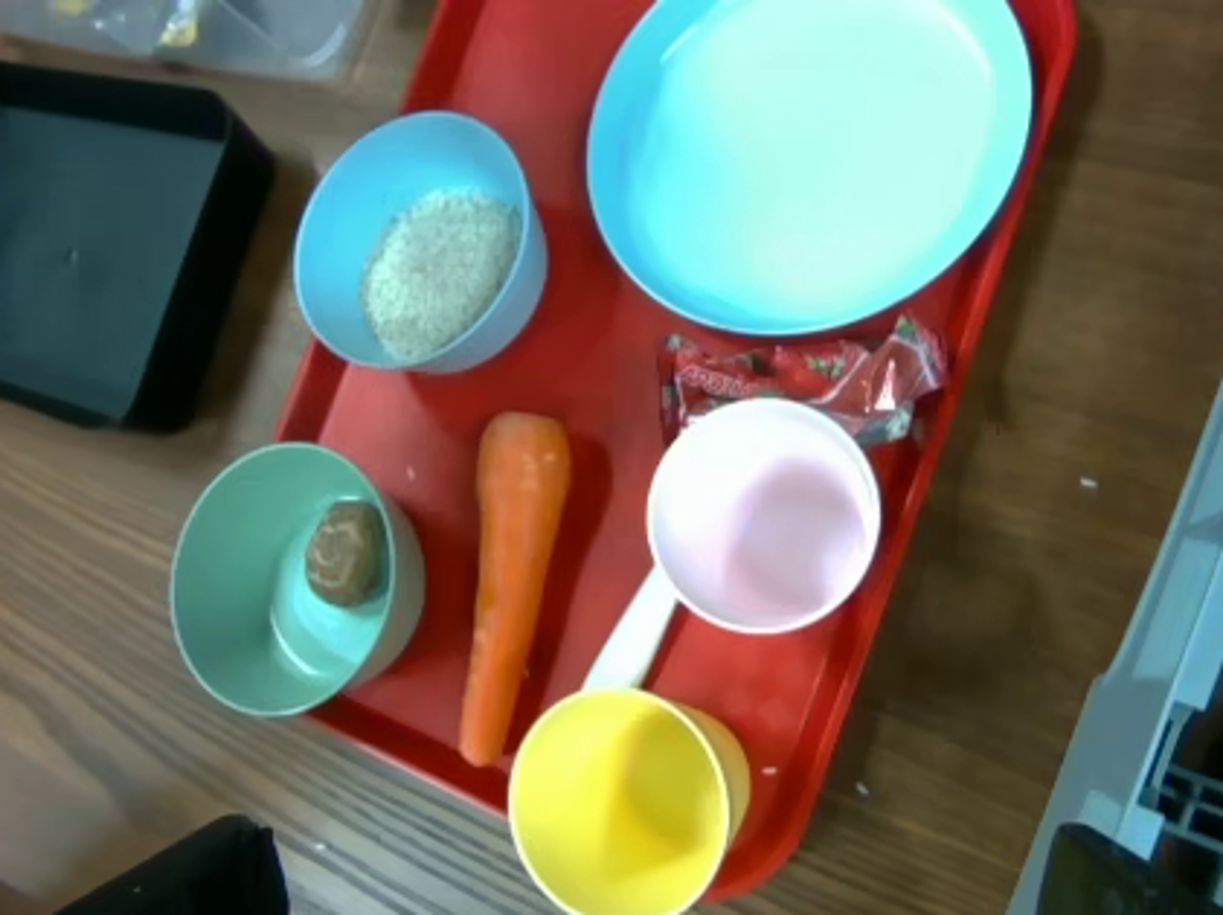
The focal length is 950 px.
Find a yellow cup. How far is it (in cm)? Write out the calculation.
Pixel: (631, 771)
Edges: (567, 913), (671, 705)
Size in the image = sqrt((671 - 567)^2 + (913 - 705)^2) = 233 px
Physical size ≈ 8.6 cm
Distance = focal length * physical size / size in the image = 950 * 8.6 / 233 = 35.1 cm
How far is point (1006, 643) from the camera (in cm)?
35.6
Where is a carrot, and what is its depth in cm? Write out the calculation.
Pixel: (527, 445)
Edges: (507, 732), (528, 416)
Size in the image = sqrt((528 - 507)^2 + (732 - 416)^2) = 317 px
Physical size ≈ 13.3 cm
Distance = focal length * physical size / size in the image = 950 * 13.3 / 317 = 39.9 cm
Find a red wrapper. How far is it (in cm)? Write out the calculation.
Pixel: (864, 381)
Edges: (665, 399), (945, 374)
Size in the image = sqrt((945 - 665)^2 + (399 - 374)^2) = 281 px
Physical size ≈ 10.8 cm
Distance = focal length * physical size / size in the image = 950 * 10.8 / 281 = 36.5 cm
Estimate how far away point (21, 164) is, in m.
0.570
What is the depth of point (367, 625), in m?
0.437
